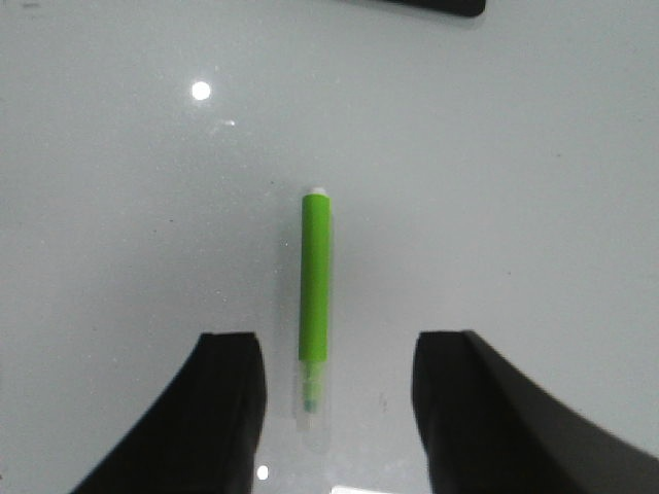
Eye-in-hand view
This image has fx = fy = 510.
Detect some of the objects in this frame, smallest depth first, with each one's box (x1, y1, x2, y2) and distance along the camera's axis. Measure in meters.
1. black object: [73, 333, 266, 494], 0.080 m
2. black object: [413, 331, 659, 494], 0.083 m
3. green pen: [299, 188, 332, 414], 0.292 m

